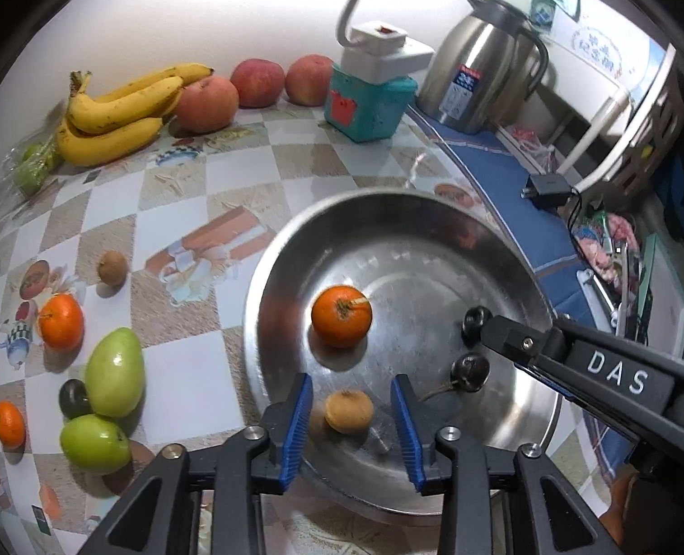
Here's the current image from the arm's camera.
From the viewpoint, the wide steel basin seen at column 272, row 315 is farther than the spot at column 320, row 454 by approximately 0.03 metres.
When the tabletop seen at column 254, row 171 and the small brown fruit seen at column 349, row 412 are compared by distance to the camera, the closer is the small brown fruit.
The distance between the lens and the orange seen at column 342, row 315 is 0.15 metres.
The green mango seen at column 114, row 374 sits 0.10 metres from the camera.
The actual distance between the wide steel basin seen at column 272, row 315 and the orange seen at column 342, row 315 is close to 0.04 metres.
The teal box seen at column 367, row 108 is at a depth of 0.25 metres.
